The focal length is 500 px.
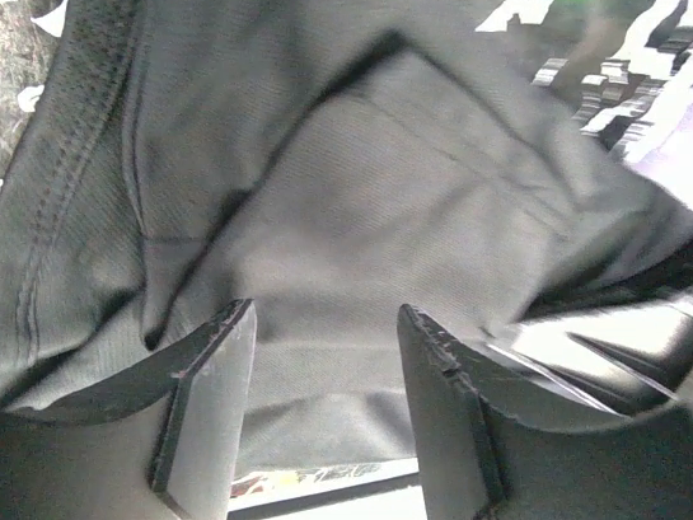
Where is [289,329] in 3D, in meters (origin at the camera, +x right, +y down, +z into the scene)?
(-0.020, 0.025, 0.177)

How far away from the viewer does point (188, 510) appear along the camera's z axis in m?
0.084

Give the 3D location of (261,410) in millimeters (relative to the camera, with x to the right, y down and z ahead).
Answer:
(-38, 66, 220)

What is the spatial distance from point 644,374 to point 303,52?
0.203 m

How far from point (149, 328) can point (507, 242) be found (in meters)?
0.139

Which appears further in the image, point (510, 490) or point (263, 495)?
point (263, 495)

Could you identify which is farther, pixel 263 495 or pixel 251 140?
pixel 263 495

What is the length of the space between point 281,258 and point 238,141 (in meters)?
0.041

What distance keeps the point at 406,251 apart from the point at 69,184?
110mm

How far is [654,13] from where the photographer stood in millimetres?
165

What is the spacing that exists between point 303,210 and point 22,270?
0.251ft

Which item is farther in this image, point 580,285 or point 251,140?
point 580,285

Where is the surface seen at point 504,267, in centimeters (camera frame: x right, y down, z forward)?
(6.6, 0.3, 21.0)

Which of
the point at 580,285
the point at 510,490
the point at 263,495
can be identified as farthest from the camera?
the point at 263,495

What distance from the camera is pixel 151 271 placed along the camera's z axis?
139 mm

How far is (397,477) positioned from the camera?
412 millimetres

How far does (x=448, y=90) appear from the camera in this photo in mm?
144

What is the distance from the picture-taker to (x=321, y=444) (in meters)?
0.285

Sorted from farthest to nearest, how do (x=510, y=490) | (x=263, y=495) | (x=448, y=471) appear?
1. (x=263, y=495)
2. (x=448, y=471)
3. (x=510, y=490)

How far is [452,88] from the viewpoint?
14.4 cm

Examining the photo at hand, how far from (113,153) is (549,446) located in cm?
11.5

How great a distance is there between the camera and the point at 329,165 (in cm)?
14.1

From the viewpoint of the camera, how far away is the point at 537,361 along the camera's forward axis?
0.795 feet
